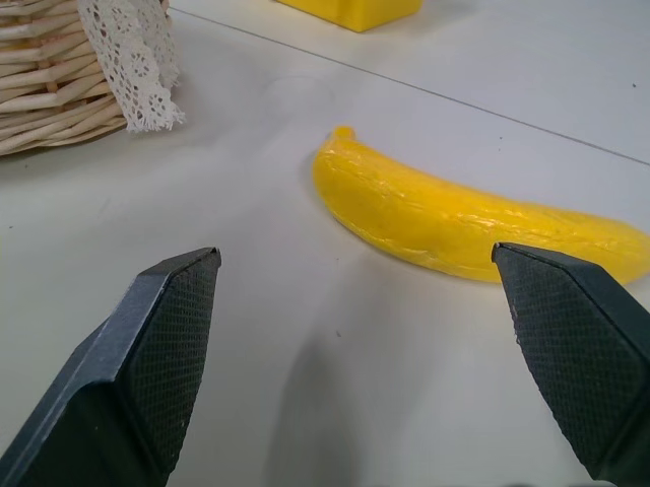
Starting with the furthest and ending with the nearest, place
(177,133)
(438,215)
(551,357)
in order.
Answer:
(177,133) → (438,215) → (551,357)

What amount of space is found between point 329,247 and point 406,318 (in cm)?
4.2

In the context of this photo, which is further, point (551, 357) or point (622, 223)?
point (622, 223)

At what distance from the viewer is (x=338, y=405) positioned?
11.8cm

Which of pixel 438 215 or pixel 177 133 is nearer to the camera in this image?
pixel 438 215

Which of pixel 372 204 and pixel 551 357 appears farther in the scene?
pixel 372 204

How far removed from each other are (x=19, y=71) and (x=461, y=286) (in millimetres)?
196

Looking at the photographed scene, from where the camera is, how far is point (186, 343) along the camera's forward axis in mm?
77

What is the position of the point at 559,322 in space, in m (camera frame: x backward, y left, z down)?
(-0.075, -0.045, 0.015)

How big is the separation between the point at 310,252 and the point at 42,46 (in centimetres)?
13.8

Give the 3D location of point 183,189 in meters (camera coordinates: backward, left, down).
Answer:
(-0.180, 0.061, -0.024)

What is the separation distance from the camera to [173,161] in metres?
0.194

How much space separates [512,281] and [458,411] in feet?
0.157

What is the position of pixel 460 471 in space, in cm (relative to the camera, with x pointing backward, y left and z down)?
(-10.7, -3.8, 6.2)

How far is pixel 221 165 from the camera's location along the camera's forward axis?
19.3cm

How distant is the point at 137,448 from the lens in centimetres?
6.2

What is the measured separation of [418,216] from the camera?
15.2cm

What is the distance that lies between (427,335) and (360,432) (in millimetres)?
41

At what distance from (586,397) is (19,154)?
0.763 ft

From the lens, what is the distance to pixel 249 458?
0.105 meters

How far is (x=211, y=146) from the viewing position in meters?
0.203

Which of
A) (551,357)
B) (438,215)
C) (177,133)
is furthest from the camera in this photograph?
(177,133)

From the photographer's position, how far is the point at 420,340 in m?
0.136
